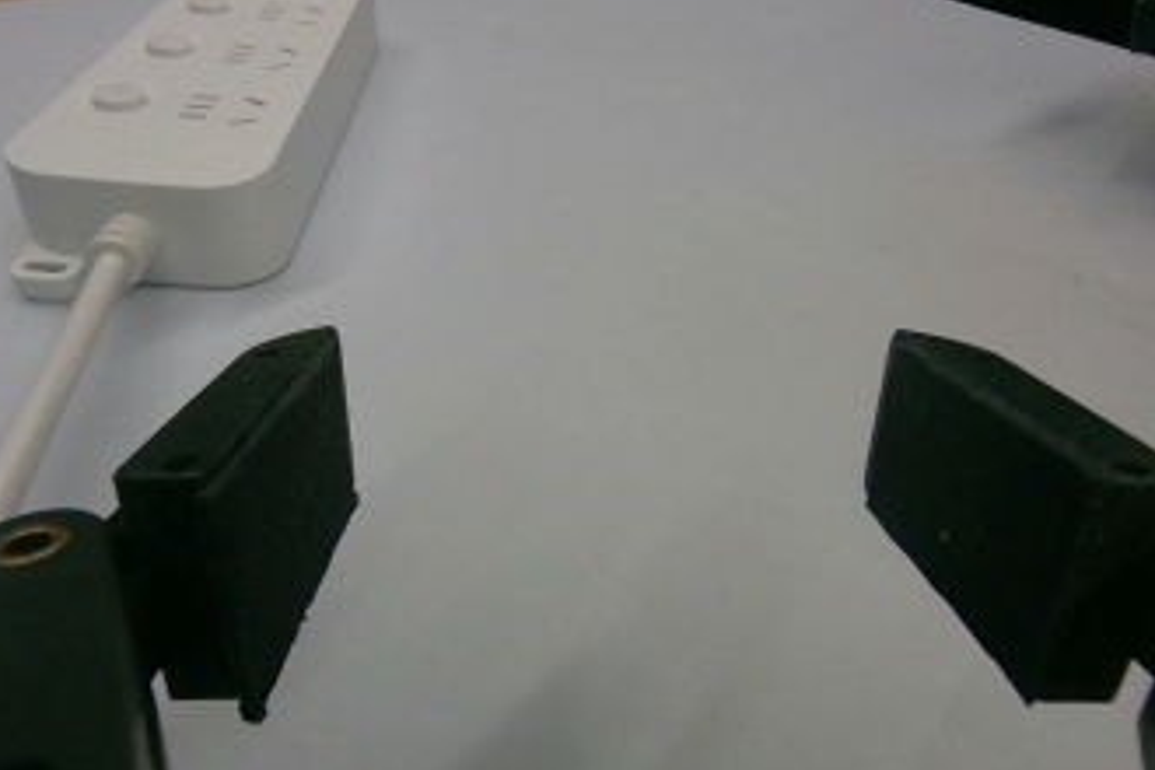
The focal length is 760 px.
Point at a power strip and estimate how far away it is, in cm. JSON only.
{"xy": [187, 138], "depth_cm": 20.6}
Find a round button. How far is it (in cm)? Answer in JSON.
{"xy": [117, 96], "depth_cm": 21.4}
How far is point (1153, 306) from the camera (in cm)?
25.6
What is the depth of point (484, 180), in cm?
27.5
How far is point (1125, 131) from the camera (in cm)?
37.6
